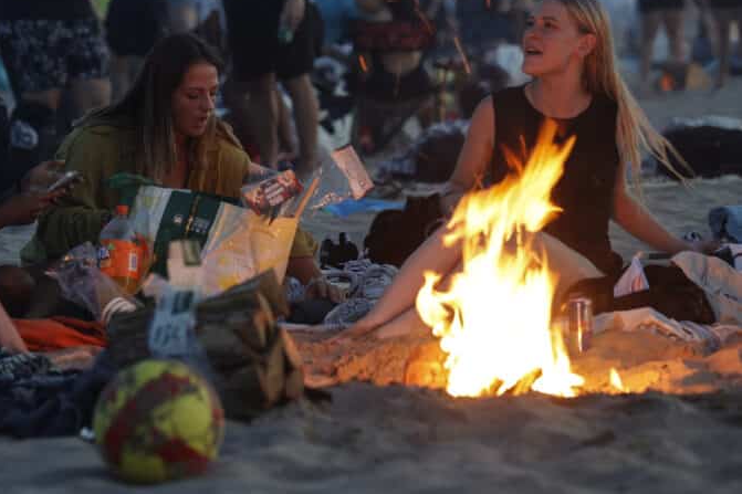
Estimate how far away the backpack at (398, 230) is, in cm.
1256.2
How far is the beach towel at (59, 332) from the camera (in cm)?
1029.1
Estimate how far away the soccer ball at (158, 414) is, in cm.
723.8
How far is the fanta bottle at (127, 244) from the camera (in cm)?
1057.7
